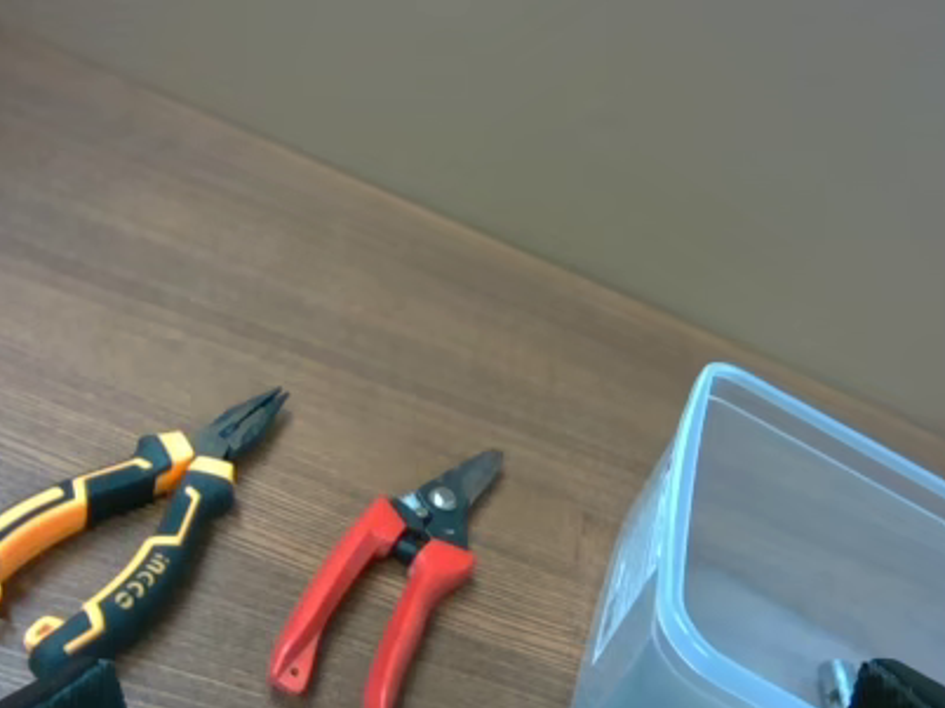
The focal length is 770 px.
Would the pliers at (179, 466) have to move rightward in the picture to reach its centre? Yes
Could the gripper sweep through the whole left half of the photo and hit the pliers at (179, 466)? Yes
